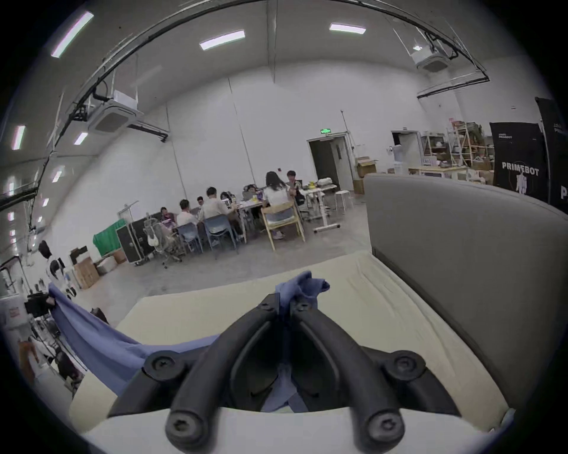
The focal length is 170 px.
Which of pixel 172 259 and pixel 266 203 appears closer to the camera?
pixel 266 203

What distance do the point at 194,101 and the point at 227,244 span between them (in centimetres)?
532.3

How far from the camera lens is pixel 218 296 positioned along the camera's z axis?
3.266 ft

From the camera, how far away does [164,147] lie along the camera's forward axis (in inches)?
187.00

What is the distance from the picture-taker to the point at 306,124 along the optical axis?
5.024 metres

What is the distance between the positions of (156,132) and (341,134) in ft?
20.701

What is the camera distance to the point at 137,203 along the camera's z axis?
514.3 cm

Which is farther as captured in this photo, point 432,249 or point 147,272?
point 147,272

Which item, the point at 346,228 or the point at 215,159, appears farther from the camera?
the point at 215,159

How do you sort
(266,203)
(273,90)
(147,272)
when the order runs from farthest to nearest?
1. (273,90)
2. (147,272)
3. (266,203)

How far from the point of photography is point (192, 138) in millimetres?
4796

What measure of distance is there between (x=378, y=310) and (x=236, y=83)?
6.919m

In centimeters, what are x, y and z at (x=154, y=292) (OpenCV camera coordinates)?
(-219.3, 110.3, 218.3)

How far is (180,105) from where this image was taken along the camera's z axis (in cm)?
434.5

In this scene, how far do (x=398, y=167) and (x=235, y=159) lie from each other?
4912 mm

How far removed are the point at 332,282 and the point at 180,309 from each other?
3.288 feet

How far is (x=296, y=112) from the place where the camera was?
487.3cm

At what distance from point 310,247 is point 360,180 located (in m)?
3.760

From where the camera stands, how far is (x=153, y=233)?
9.263 feet

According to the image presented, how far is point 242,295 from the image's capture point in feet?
3.172

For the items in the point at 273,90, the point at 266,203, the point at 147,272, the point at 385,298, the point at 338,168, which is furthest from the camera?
the point at 338,168

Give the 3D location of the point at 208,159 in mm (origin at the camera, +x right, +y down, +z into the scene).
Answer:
(-2550, -2322, 5074)

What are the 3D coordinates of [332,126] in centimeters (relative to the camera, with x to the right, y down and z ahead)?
(173.0, -353.6, 509.6)
